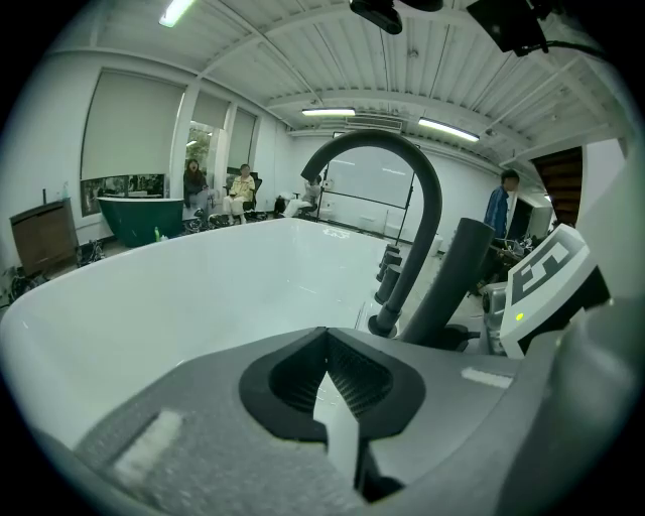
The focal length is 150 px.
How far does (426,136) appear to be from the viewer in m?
2.65

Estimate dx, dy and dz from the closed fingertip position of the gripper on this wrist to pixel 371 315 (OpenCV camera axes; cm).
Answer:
(8.0, 6.1, 15.5)

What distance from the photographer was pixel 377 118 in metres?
2.36

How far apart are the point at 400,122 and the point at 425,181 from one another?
3562 millimetres

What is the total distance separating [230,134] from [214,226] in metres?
1.94

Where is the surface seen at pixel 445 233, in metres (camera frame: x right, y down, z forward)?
(2.970, -0.521, 3.106)

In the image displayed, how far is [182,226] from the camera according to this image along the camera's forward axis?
170.4cm

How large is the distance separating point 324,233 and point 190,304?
0.81m

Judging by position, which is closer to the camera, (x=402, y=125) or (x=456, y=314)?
(x=456, y=314)

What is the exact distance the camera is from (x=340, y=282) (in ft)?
3.10

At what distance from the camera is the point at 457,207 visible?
9.289 feet

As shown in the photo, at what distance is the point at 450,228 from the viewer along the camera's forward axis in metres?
3.02

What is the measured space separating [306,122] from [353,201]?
8.374 feet

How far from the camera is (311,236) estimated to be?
1016 mm

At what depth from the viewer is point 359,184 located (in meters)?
1.87

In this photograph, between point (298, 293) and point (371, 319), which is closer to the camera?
point (371, 319)

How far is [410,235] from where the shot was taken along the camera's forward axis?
3463 millimetres

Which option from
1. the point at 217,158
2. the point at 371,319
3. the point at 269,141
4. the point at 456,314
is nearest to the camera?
the point at 371,319

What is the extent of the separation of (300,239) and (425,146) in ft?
11.73

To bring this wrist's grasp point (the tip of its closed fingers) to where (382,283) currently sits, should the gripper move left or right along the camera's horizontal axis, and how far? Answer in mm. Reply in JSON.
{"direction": "right", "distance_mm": 116}

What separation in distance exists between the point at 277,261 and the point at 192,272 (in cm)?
48.8

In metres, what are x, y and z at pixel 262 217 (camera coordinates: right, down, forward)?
(-1.355, -0.831, 3.178)

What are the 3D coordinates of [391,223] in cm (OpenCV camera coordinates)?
(163.6, -76.2, 346.3)

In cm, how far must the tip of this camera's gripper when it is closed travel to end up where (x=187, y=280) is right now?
60.9

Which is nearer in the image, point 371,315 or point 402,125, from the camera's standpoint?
point 371,315

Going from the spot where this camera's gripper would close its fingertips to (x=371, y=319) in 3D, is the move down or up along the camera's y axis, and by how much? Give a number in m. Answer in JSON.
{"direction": "down", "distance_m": 0.060}

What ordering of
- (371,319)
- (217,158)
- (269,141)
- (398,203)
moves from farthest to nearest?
1. (269,141)
2. (217,158)
3. (398,203)
4. (371,319)
